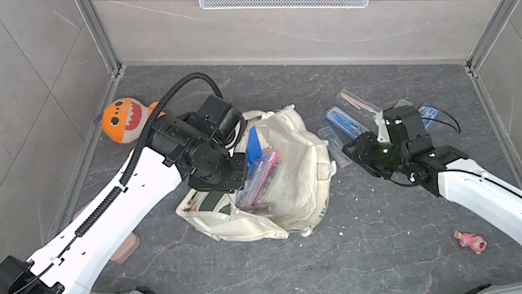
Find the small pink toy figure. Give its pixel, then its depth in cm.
(472, 241), 84.2 cm
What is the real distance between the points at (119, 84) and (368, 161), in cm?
82.7
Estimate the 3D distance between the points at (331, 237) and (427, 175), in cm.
34.3
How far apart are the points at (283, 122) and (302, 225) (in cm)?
21.8
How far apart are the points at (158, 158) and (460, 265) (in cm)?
72.6
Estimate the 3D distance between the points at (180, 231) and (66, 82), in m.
0.505
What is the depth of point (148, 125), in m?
0.508
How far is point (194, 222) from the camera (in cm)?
84.8
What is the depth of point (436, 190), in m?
0.620
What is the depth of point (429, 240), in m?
0.873
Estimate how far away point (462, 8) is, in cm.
111.2
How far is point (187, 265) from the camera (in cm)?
84.0
